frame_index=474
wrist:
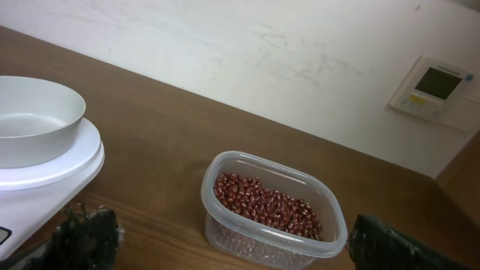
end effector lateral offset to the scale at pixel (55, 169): 7.3 inches to the left
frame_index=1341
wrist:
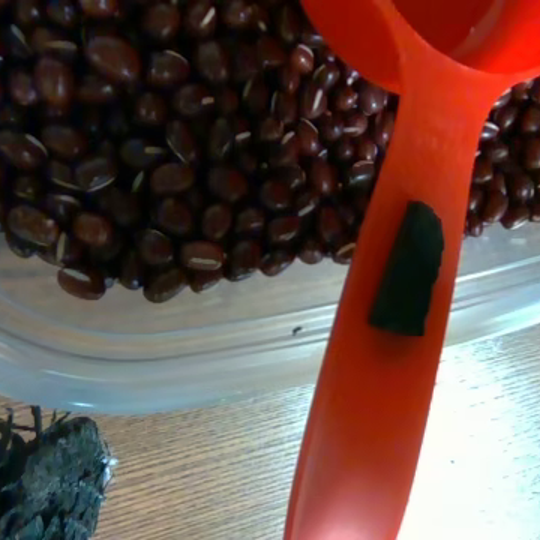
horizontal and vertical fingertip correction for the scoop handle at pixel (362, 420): 0.1 inches to the right; 0.9 inches up
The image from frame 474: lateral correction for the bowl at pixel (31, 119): Left
